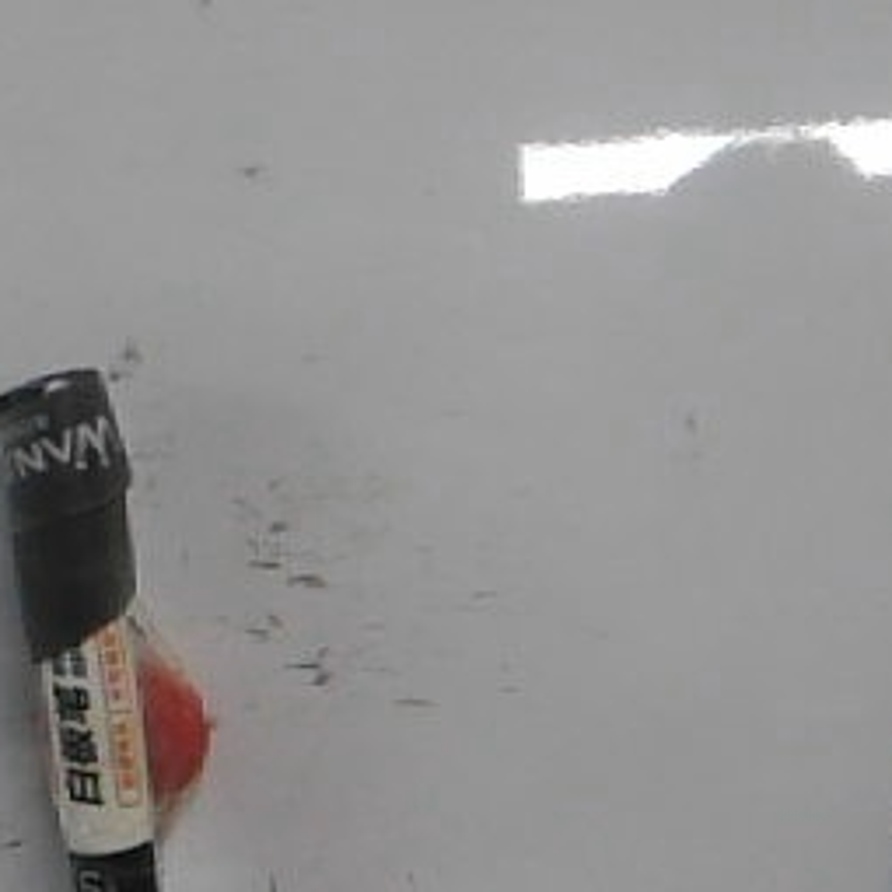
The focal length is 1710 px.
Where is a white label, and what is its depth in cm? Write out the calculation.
Pixel: (96, 729)
Edge pixels: (83, 646), (108, 851)
Apparent size = sqrt((108 - 83)^2 + (851 - 646)^2) = 207 px
Real size ≈ 3.6 cm
Depth = focal length * real size / apparent size = 1710 * 3.6 / 207 = 29.7 cm
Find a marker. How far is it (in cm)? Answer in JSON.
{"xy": [57, 421], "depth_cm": 27.9}
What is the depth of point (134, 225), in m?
0.304
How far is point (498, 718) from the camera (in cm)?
31.8
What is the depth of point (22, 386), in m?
0.285
